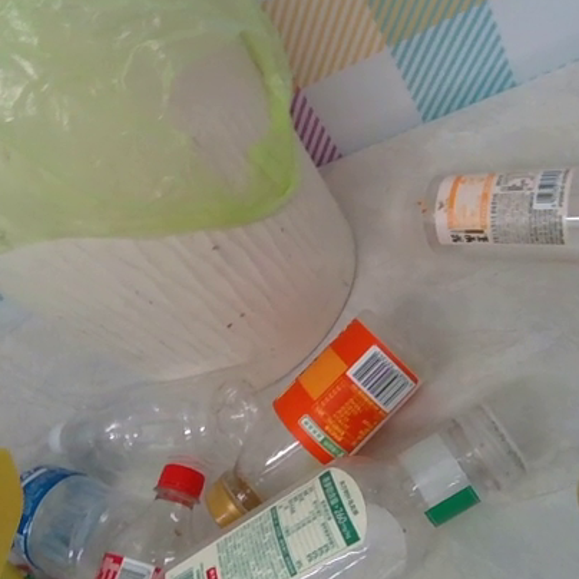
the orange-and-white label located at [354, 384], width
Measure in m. 0.074
